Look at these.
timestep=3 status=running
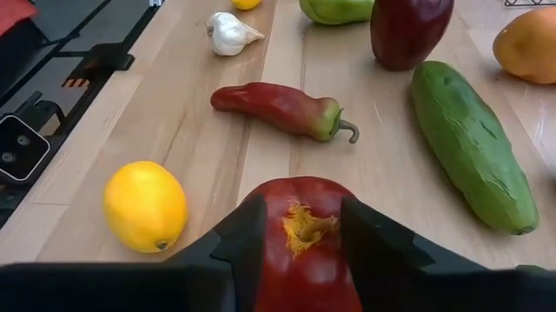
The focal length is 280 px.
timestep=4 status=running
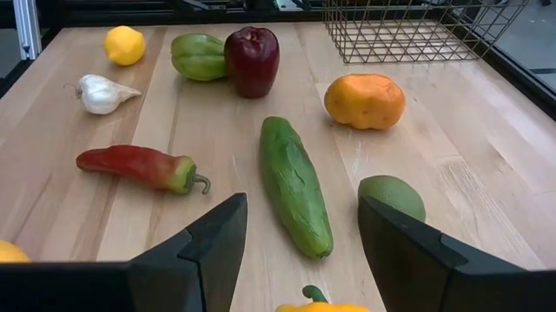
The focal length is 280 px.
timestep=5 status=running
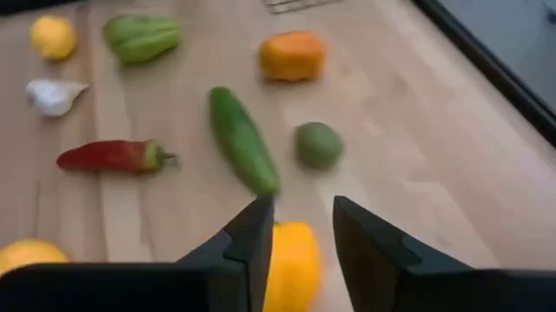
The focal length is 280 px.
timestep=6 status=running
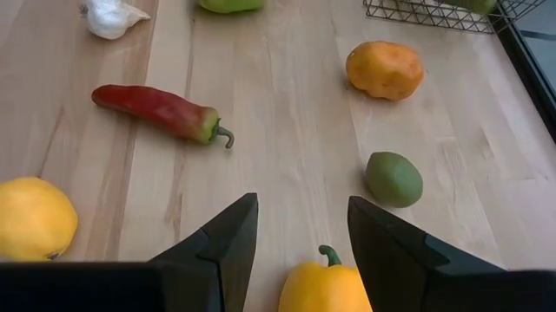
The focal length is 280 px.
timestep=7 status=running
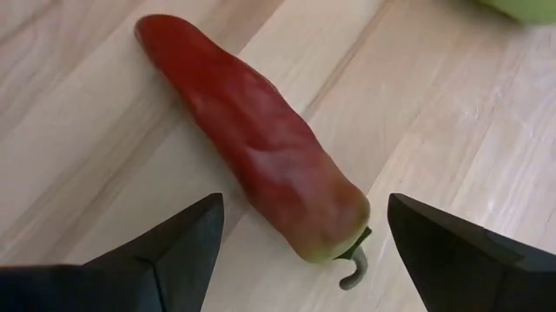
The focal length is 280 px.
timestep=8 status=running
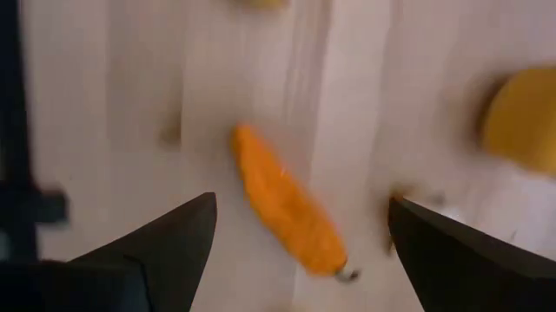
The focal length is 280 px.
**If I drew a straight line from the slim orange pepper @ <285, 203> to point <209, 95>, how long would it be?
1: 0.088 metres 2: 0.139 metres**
1: 0.088 metres

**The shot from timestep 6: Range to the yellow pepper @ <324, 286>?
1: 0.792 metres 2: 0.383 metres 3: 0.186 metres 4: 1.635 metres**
3: 0.186 metres

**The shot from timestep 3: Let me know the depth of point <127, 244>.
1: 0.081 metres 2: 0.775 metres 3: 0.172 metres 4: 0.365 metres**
3: 0.172 metres

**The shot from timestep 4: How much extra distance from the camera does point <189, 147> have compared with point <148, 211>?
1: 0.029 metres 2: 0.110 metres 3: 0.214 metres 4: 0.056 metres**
4: 0.056 metres

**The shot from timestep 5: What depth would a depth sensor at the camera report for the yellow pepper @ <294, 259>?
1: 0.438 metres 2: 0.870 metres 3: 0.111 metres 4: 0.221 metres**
4: 0.221 metres

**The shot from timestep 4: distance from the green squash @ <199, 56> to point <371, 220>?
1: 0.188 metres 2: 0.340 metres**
2: 0.340 metres

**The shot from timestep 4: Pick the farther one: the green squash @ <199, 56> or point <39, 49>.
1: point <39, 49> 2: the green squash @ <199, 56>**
1: point <39, 49>

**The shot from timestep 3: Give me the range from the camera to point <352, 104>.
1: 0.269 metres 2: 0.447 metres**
1: 0.269 metres

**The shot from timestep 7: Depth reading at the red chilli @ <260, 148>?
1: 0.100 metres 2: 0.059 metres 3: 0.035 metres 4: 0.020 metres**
1: 0.100 metres

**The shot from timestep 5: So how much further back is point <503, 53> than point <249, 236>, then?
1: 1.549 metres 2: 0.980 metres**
1: 1.549 metres

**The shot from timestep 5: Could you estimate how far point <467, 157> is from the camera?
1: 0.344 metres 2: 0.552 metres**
1: 0.344 metres

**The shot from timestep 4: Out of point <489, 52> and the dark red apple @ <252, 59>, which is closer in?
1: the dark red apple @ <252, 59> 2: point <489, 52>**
1: the dark red apple @ <252, 59>

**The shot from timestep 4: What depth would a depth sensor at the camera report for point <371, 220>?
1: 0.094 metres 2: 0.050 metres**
1: 0.094 metres

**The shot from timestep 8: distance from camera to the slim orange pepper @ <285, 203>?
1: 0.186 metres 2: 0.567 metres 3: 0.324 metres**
1: 0.186 metres

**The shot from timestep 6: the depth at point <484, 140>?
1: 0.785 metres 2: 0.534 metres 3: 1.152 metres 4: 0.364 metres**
4: 0.364 metres

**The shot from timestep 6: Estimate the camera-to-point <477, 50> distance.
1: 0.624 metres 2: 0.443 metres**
2: 0.443 metres

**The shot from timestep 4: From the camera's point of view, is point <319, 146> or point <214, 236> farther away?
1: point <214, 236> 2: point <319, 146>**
2: point <319, 146>

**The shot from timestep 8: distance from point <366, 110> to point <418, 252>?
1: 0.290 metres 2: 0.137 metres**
2: 0.137 metres

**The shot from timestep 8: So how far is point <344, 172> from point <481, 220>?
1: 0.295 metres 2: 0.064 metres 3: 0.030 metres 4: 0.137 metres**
4: 0.137 metres

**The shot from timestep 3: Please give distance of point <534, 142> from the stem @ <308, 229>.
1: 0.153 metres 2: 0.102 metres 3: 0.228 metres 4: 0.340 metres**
3: 0.228 metres

